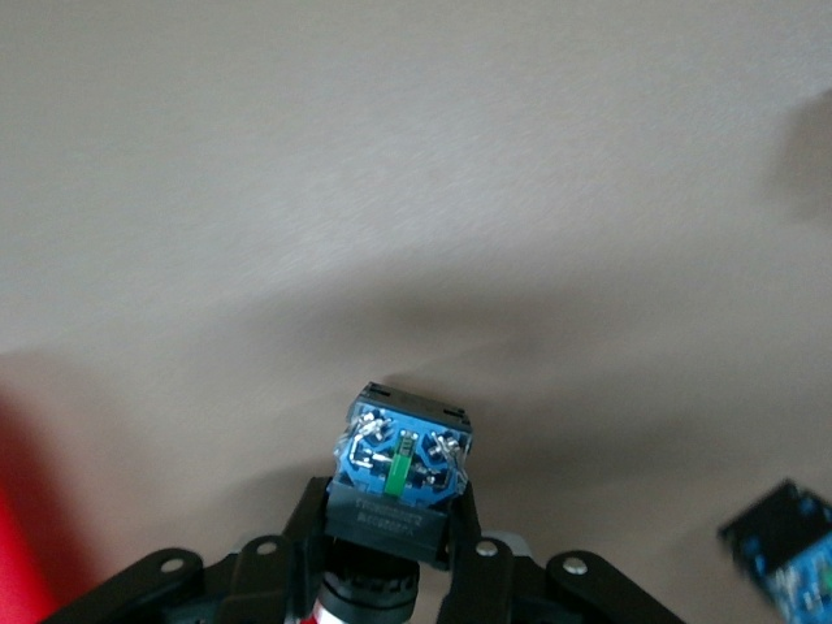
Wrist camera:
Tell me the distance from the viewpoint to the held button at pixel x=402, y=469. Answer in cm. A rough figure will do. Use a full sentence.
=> The distance between the lens and the held button at pixel x=402, y=469 is 14 cm.
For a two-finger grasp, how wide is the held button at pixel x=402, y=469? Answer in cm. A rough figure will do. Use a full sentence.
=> The held button at pixel x=402, y=469 is roughly 4 cm across.
